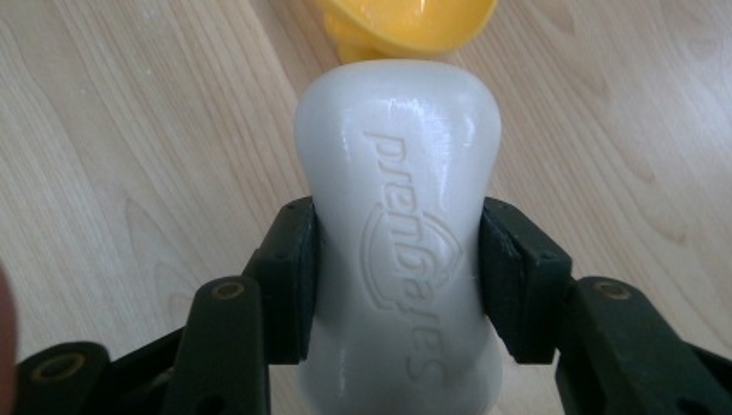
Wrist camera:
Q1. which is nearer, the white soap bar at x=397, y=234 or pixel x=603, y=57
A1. The white soap bar at x=397, y=234

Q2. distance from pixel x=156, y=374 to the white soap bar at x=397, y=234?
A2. ~5.2 centimetres

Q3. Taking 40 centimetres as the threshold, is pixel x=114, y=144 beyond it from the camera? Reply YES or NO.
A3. NO

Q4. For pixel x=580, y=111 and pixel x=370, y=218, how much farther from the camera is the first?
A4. ~9.7 centimetres

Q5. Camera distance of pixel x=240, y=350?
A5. ~5.5 centimetres

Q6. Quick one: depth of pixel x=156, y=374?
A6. ~6.3 centimetres

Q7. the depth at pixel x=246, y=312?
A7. ~6.2 centimetres

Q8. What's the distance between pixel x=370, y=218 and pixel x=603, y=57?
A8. ~17.0 centimetres

